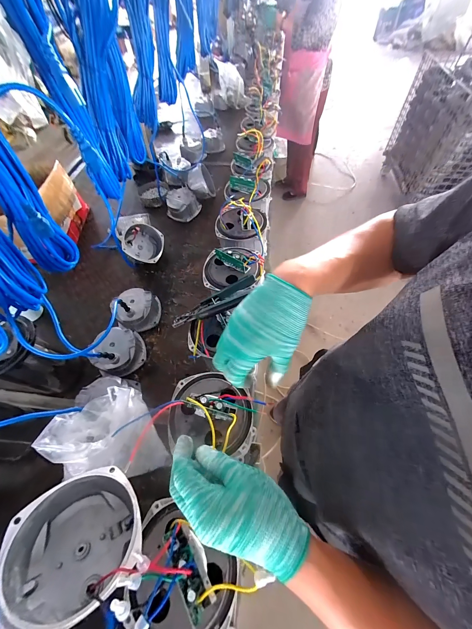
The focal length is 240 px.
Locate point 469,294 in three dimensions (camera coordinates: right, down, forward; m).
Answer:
(0.173, -0.015, 0.178)

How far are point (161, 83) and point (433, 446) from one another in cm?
133.5

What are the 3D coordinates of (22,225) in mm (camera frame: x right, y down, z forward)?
(-366, -152, 409)

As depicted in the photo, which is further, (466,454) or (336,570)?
(336,570)

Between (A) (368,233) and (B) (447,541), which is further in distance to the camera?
(A) (368,233)

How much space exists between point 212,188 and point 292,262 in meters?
0.921

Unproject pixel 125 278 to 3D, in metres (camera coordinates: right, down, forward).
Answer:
(-0.384, -0.125, 0.832)

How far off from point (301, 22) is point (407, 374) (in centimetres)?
210.9

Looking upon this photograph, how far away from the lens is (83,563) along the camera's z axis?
301 millimetres

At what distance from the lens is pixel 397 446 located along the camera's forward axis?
0.697 feet

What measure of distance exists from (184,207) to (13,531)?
3.234 feet

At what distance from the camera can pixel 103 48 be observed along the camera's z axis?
50.3cm

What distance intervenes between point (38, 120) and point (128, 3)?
23.71 inches

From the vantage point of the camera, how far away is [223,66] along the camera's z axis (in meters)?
1.495

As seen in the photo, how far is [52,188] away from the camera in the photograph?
2.843ft

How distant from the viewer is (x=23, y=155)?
0.929 metres

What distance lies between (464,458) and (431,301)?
0.117m

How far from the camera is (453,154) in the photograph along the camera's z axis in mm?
1638

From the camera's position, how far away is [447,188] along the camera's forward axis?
196.7 cm

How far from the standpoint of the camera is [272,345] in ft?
0.885

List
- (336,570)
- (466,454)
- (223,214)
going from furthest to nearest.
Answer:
1. (223,214)
2. (336,570)
3. (466,454)

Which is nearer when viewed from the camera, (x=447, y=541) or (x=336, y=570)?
(x=447, y=541)

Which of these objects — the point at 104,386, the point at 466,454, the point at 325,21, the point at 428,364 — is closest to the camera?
the point at 466,454
